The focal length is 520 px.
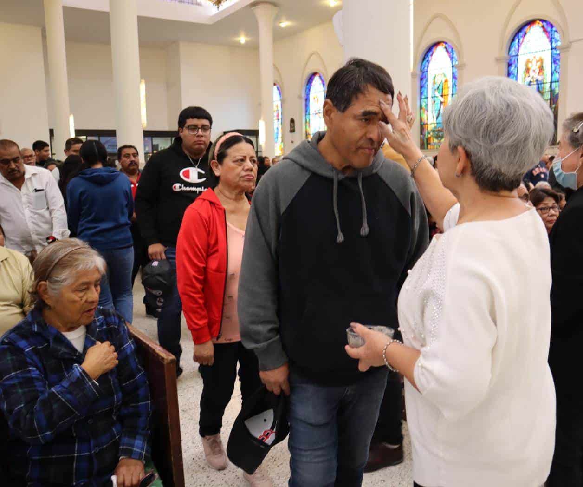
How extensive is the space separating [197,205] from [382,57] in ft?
5.44

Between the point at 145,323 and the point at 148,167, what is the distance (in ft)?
7.01

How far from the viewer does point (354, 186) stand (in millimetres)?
1638

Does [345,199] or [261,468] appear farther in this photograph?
[261,468]

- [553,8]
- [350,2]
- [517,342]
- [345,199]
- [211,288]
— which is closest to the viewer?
[517,342]

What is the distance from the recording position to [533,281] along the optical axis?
112 cm

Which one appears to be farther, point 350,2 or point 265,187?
point 350,2

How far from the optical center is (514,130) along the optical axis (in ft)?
3.56

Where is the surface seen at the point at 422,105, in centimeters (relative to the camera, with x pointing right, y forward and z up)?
(374, 1480, 393)

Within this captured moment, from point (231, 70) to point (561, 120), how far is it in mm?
12225

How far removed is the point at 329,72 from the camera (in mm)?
17250

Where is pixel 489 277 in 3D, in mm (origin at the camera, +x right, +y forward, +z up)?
(401, 1049, -68)

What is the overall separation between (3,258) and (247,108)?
60.8ft

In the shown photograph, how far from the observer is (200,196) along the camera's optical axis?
8.21ft

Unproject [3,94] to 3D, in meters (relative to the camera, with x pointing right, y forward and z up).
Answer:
(-8.30, 14.98, 4.30)

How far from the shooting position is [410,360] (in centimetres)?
121

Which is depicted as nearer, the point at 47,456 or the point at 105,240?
the point at 47,456

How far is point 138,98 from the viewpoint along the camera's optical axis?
390 inches

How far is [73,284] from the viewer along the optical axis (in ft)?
5.95

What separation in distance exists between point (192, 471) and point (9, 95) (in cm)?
1559

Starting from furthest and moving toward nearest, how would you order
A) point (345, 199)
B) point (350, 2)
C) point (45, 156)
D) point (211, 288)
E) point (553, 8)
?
point (553, 8), point (45, 156), point (350, 2), point (211, 288), point (345, 199)

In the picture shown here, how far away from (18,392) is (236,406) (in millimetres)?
1843

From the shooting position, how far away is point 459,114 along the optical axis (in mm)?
1142
